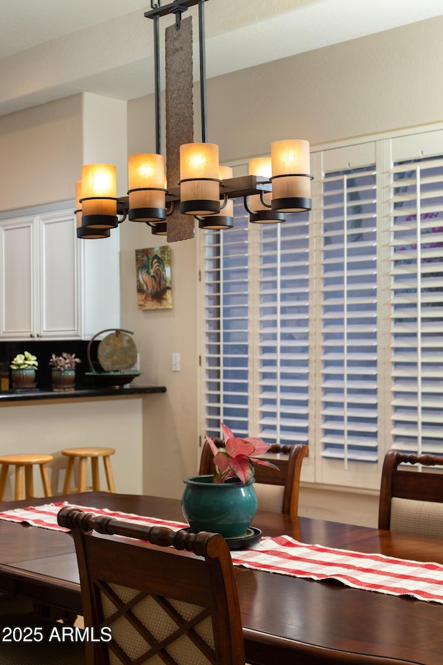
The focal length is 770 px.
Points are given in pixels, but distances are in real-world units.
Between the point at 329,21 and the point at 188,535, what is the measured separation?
10.3 feet

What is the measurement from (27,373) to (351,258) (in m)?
2.23

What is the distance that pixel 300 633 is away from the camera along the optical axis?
4.79ft

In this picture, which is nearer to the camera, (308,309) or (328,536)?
(328,536)

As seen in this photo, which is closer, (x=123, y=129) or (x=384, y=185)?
(x=384, y=185)

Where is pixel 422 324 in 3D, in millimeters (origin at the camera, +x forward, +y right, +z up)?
(3680, 961, 38)

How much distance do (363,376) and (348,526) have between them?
5.20ft

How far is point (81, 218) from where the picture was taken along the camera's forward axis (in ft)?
9.33

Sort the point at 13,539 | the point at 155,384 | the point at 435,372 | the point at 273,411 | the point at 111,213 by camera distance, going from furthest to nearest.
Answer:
the point at 155,384 → the point at 273,411 → the point at 435,372 → the point at 111,213 → the point at 13,539

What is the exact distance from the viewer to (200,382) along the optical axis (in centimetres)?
470

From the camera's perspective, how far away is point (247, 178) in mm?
2594

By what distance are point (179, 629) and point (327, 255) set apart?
2.95 metres

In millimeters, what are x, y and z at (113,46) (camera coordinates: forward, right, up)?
(4445, -621, 1648)

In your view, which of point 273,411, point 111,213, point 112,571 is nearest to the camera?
point 112,571

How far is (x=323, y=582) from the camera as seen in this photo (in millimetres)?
1800

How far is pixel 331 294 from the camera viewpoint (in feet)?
13.3

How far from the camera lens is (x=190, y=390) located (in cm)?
478

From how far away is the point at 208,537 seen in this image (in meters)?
1.25

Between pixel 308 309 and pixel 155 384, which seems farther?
pixel 155 384

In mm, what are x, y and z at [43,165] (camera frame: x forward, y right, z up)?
(5273, -1221, 1140)

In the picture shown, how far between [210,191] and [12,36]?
285cm

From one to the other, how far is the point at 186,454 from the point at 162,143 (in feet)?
6.63

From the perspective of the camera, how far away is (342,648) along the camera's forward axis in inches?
54.5
